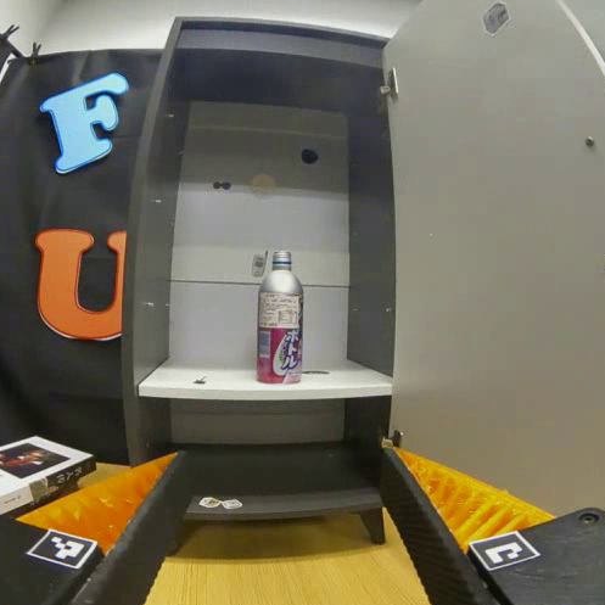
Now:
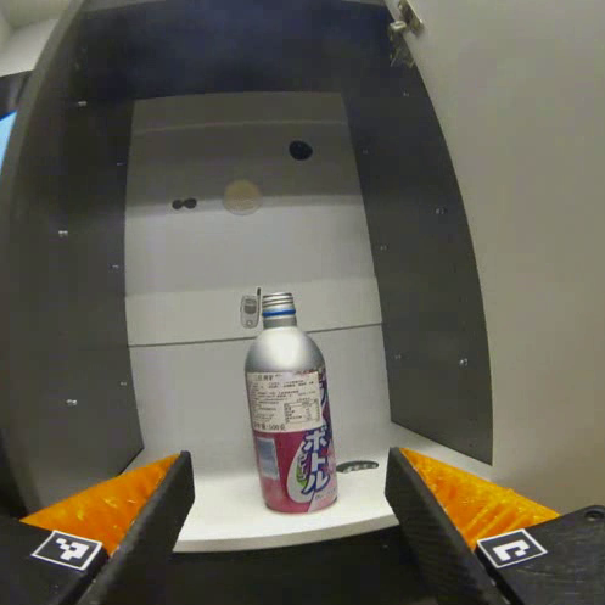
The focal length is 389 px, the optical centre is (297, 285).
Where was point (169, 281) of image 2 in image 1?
[204, 239]
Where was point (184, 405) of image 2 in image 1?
[203, 327]
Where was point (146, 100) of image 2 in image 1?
[200, 102]
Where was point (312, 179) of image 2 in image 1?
[315, 178]
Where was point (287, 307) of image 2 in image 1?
[287, 260]
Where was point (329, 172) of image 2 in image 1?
[327, 174]
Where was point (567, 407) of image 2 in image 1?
[427, 329]
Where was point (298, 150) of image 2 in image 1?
[308, 156]
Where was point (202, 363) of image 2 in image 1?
[220, 297]
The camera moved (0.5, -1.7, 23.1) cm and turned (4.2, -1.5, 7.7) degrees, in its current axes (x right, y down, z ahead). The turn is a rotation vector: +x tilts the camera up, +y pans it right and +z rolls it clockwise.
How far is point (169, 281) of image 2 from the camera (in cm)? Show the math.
Same point in image 1: (204, 239)
Lens distortion: too large to triangulate
Depth by eye: about 48.6 cm
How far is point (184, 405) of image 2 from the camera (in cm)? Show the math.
Same point in image 1: (203, 327)
Lens distortion: too large to triangulate
Depth by eye: about 46.4 cm
